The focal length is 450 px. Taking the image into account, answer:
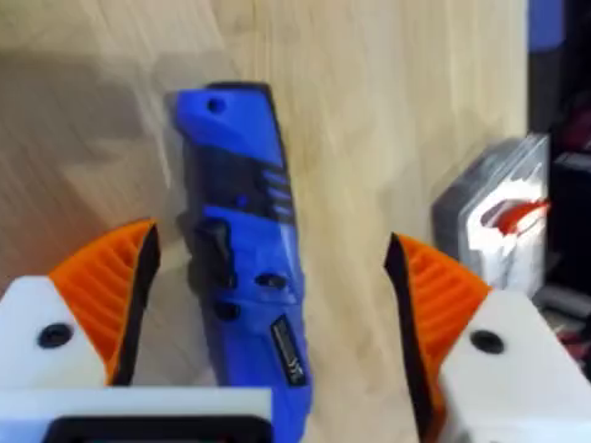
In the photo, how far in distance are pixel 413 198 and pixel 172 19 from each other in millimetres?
235

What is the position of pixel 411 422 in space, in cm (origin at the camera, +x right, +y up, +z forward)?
(12.3, -21.4, 48.9)

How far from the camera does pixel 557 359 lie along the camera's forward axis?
11.6 centimetres

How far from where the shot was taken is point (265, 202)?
0.18m

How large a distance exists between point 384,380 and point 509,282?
15.5 cm

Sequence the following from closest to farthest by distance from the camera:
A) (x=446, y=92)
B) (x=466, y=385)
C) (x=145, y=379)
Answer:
(x=466, y=385), (x=145, y=379), (x=446, y=92)

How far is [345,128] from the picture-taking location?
0.901 feet

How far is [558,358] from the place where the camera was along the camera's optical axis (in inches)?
4.59

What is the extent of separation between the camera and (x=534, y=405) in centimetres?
10.3

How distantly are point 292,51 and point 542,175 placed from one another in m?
0.30

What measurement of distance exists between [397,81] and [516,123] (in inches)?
8.54

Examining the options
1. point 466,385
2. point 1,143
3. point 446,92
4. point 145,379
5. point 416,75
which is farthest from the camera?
point 446,92

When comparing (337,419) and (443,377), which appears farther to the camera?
(337,419)

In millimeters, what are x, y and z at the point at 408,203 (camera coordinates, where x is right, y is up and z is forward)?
(86, 14, 353)

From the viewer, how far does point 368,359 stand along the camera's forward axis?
0.38m

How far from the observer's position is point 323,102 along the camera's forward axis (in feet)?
0.83

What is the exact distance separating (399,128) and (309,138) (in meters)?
0.09

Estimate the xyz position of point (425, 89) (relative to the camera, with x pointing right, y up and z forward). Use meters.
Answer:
(0.091, 0.094, 0.323)

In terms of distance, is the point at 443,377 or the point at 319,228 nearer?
the point at 443,377

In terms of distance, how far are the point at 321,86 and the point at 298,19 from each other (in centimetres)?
3.9

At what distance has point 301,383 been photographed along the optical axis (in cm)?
21.2

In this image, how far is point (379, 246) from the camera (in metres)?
0.34

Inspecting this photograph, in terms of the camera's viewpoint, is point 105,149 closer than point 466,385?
No
